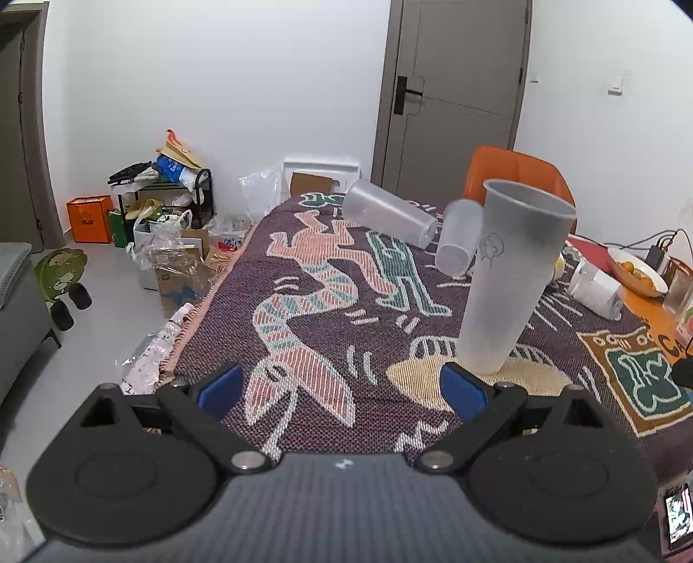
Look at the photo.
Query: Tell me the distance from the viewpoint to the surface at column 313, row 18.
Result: That's 1.28 m.
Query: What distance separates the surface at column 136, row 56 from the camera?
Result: Around 1.28 m.
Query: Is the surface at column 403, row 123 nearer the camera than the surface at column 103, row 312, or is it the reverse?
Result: It looks like the surface at column 103, row 312 is nearer.
